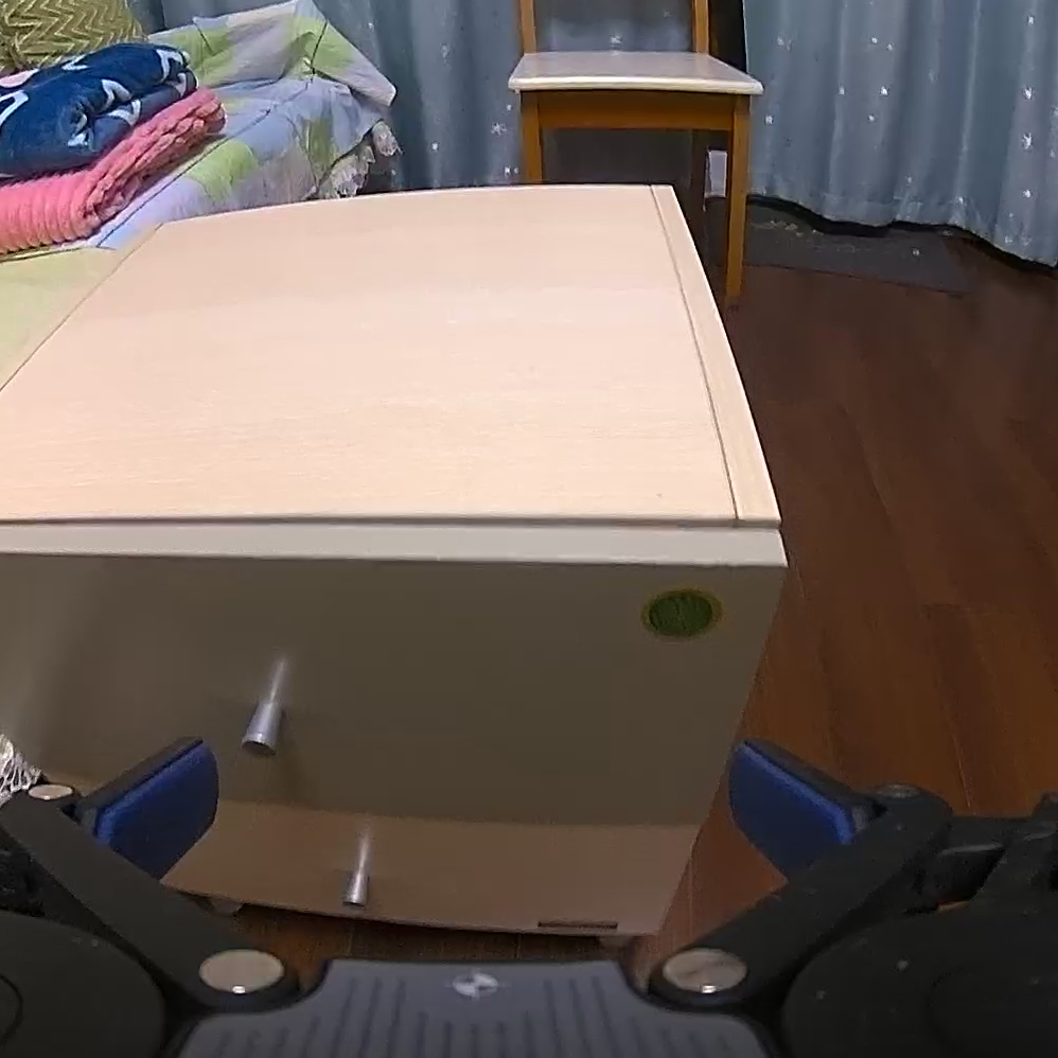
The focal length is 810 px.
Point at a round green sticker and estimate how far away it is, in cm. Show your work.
Pixel: (682, 613)
Endpoints: (642, 613), (720, 613)
Apparent size = 720 - 642 = 78 px
Physical size ~ 2.6 cm
Distance = focal length * physical size / apparent size = 810 * 2.6 / 78 = 27.0 cm
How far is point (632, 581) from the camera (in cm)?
25.7
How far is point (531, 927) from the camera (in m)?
0.52
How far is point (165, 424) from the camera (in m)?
0.34
